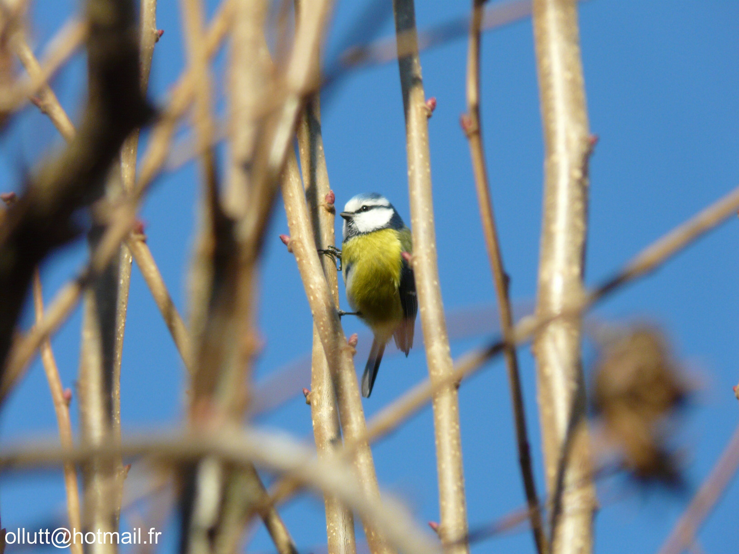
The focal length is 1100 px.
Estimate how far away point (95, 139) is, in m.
0.21
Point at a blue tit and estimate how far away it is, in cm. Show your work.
Pixel: (379, 275)
Opposite edges: (369, 395), (370, 193)
Size in the image = sqrt((370 - 369)^2 + (395 - 193)^2) = 202 px
True size: about 10.8 cm
Distance = focal length * true size / size in the image = 1100 * 10.8 / 202 = 58.8 cm
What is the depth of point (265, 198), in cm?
21.2
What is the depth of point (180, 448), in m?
0.20
